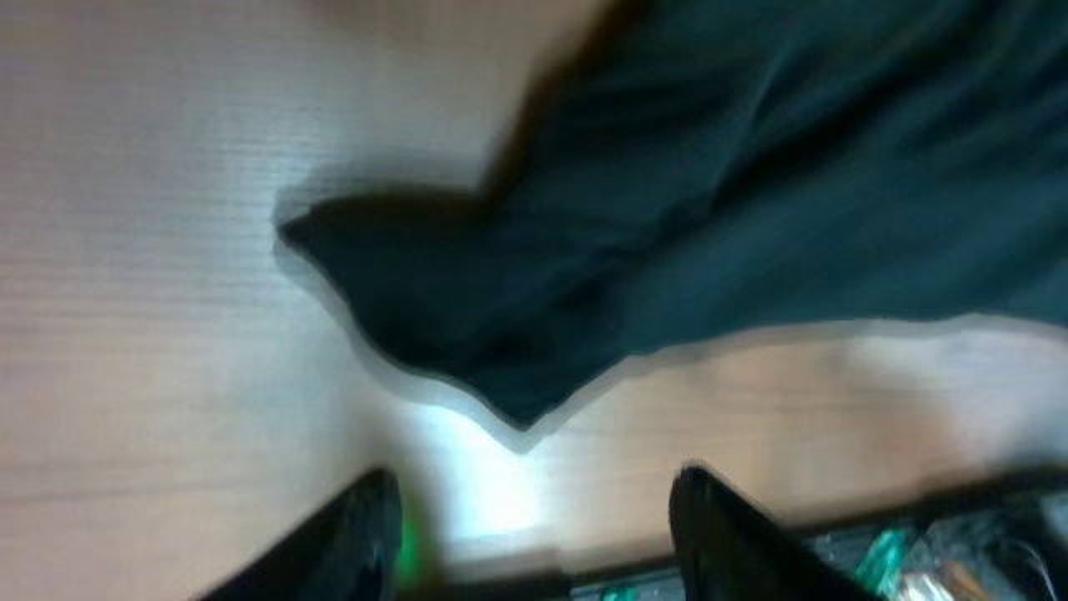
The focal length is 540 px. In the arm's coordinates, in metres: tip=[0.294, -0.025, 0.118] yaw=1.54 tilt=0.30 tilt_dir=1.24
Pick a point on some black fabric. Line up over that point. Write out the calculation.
Black fabric: at (795, 167)
Where the gripper would land: (437, 215)
Offset right in the image ~ 0.154 m
Offset up in the image ~ 0.008 m
Image right, in the arm's axes = (cos(yaw), sin(yaw)) = (cos(1.54), sin(1.54)) = (0.031, 1.000)
Image up, in the arm's axes = (-sin(yaw), cos(yaw)) = (-1.000, 0.031)
Move = offset right * image right + offset up * image up = 0.154 * (0.031, 1.000) + 0.008 * (-1.000, 0.031) = (-0.003, 0.154) m
New position = tip + move = (0.294, -0.025) + (-0.003, 0.154) = (0.291, 0.129) m
Distance to move = sqrt((-0.003)**2 + 0.154**2) = 0.154 m
Lined up already (within 0.02 m)? 0.154 >= 0.02, so no
